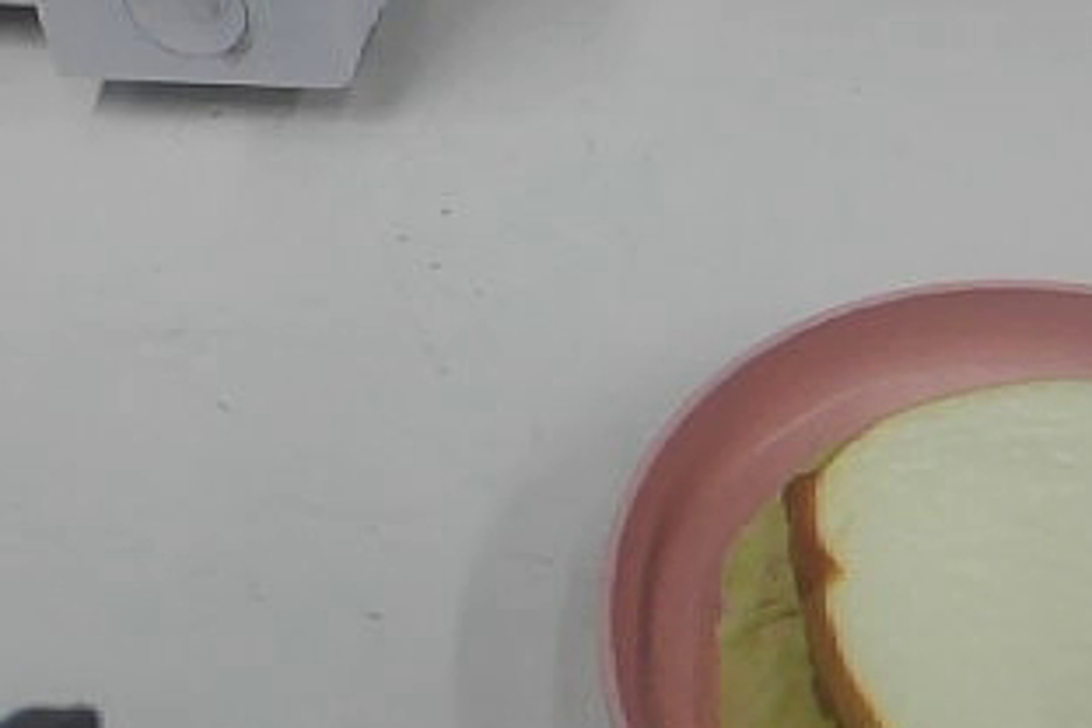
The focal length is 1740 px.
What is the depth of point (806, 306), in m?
0.490
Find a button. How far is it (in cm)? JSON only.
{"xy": [183, 5], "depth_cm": 51.3}
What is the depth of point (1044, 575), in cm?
36.5
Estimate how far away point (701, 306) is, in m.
0.491
